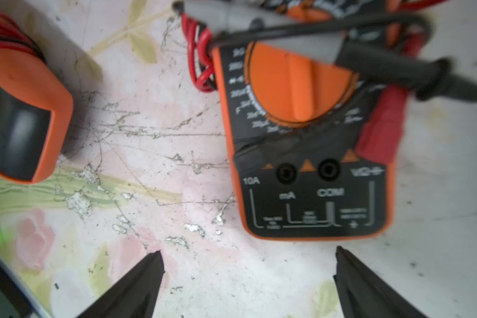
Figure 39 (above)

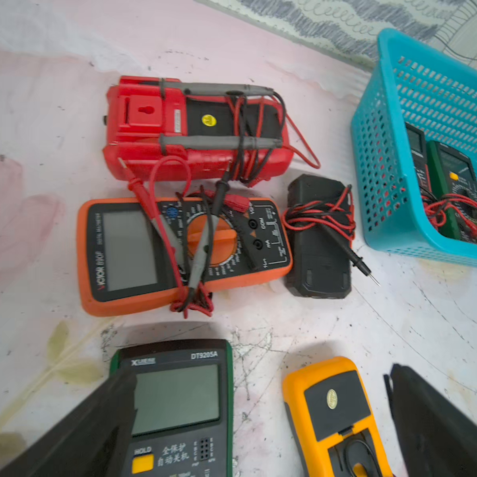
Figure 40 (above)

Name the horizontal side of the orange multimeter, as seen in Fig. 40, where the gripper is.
Left

